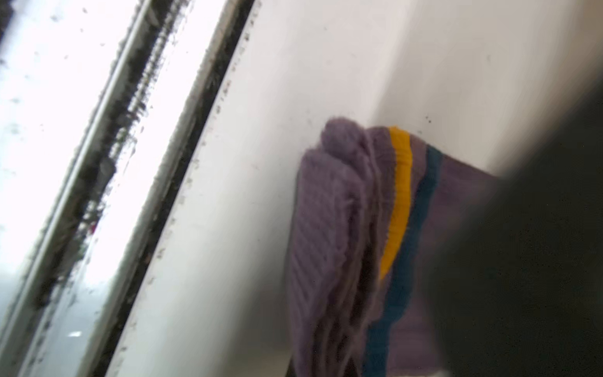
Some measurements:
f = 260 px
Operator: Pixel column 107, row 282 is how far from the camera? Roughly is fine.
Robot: Roughly 3 inches.
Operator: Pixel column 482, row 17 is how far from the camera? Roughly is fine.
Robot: Roughly 5 inches.
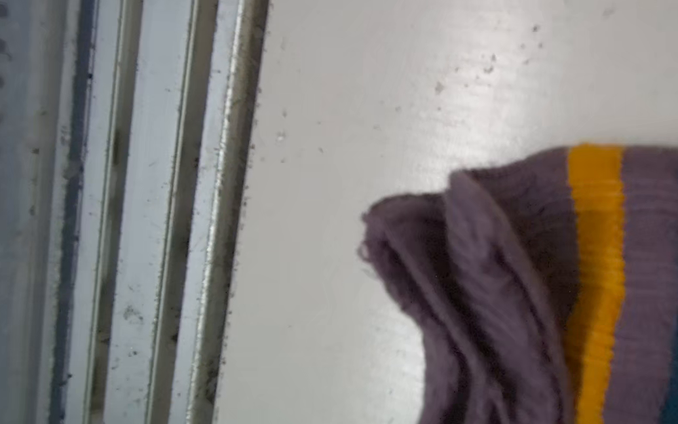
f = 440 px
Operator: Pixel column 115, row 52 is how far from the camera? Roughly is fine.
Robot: Roughly 6 inches.
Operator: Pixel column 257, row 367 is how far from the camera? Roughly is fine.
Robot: Roughly 5 inches.
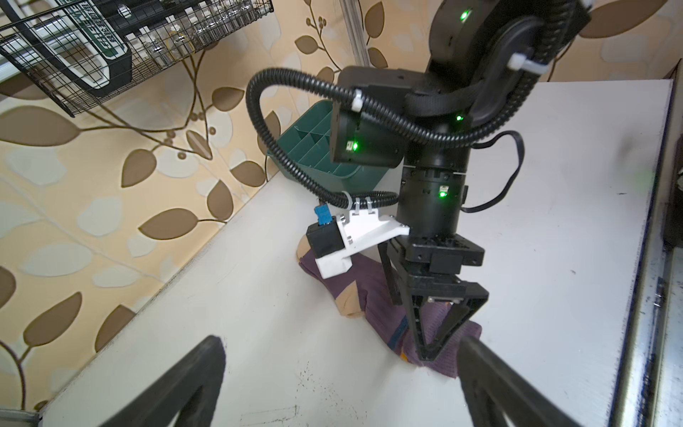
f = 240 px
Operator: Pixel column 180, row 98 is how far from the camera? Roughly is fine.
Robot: Roughly 20 inches.
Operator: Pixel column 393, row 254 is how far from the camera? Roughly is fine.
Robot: Roughly 8 inches.
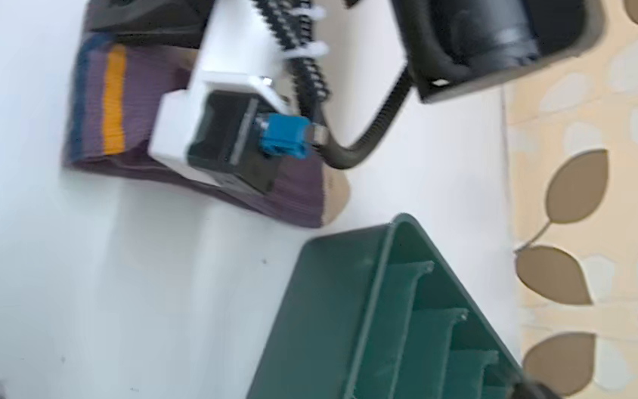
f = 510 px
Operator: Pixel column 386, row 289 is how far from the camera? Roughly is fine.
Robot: Roughly 16 inches.
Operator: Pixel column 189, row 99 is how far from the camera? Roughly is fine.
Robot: Roughly 8 inches.
